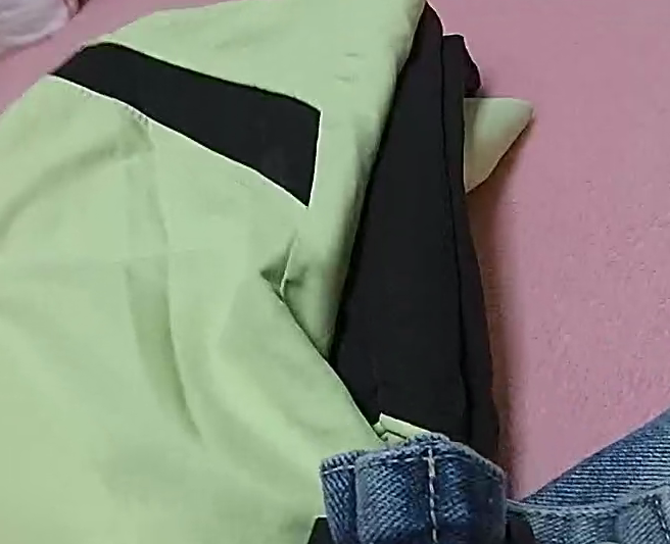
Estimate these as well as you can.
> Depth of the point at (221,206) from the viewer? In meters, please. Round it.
0.21
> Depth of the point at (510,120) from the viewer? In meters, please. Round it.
0.23
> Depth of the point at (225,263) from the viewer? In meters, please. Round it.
0.18
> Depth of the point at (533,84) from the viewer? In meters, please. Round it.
0.26
